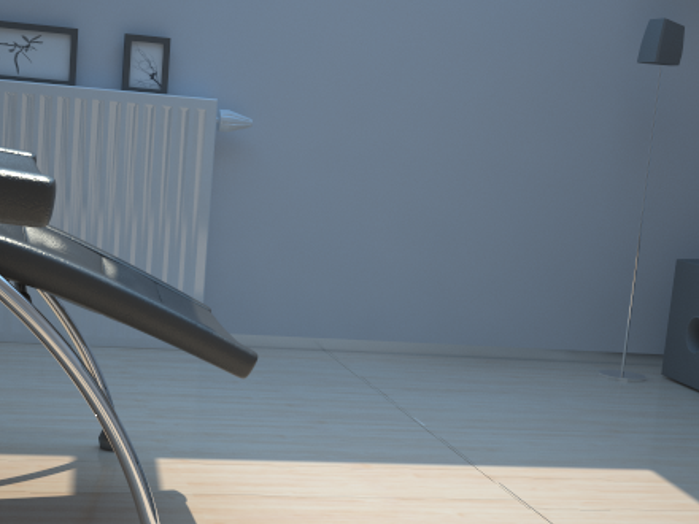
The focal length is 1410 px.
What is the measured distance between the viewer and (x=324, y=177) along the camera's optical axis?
4.70 metres

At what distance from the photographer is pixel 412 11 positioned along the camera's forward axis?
471 centimetres

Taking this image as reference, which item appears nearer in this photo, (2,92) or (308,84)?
(2,92)

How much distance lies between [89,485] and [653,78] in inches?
112

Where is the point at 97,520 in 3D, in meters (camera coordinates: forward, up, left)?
(2.60, -0.48, 0.47)

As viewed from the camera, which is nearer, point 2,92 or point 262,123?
point 2,92

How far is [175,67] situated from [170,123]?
0.21 meters

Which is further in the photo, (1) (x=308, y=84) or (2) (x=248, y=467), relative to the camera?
(1) (x=308, y=84)

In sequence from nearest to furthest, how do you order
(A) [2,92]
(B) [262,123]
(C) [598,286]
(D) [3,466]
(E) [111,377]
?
(D) [3,466] → (E) [111,377] → (A) [2,92] → (B) [262,123] → (C) [598,286]

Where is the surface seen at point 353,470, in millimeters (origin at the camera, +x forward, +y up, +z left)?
(3145, -470, -9)

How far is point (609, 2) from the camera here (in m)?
4.87

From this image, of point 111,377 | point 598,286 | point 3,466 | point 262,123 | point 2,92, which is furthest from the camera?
point 598,286

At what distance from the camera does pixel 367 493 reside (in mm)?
2963

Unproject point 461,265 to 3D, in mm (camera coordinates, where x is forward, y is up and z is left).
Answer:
(4852, -16, -384)

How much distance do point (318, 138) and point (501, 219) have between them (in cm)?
70

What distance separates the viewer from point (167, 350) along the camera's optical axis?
450 centimetres

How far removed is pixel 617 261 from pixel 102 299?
2932 mm

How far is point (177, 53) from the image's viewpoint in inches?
178

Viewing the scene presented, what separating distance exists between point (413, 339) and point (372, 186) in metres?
0.54

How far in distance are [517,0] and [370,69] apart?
0.55 m

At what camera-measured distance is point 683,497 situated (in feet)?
10.4

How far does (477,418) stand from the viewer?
3851 millimetres

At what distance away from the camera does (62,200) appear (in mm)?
4373
